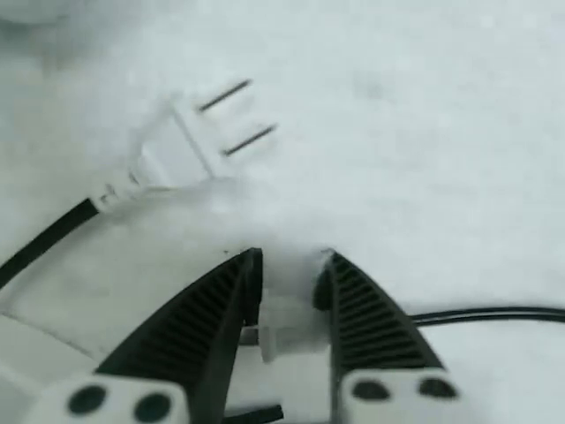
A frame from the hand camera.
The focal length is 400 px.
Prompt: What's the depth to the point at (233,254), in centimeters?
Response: The camera is 11.6 cm from the point at (233,254).

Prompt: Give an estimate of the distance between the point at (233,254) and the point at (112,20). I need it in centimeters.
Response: roughly 6.7 cm

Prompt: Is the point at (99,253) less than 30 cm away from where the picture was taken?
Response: yes

